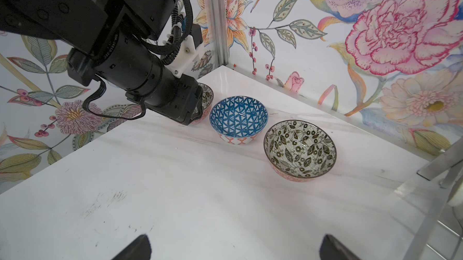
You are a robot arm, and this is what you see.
> To get the rack leg seen at <433, 212> out of the picture by the longest sideways route, do I slide it left or right?
left
> Annotating this image, I draw a line starting at the gripper and ending at the rack leg seen at <433, 212>. Does it head left or right?
right
